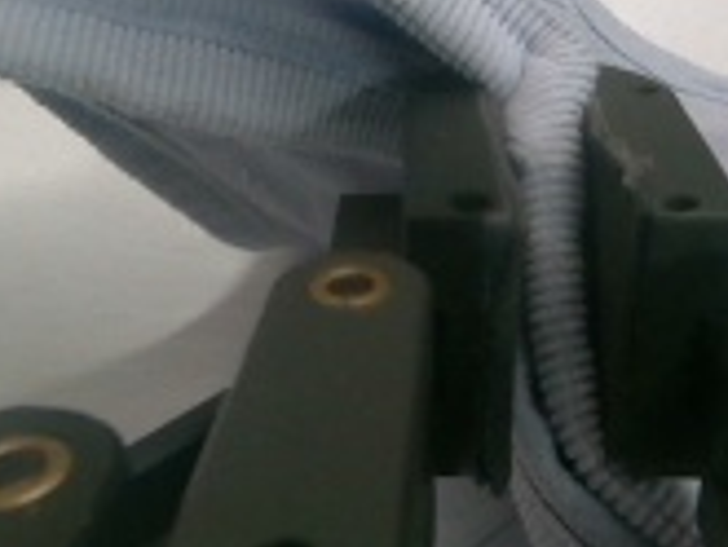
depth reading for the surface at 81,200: 19.4 centimetres
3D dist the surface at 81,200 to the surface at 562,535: 12.8 centimetres
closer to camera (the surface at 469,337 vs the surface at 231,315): the surface at 469,337
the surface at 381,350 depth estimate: 7.2 centimetres
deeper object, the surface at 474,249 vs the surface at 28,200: the surface at 28,200
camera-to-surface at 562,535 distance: 10.0 centimetres
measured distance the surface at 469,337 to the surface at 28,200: 12.9 centimetres
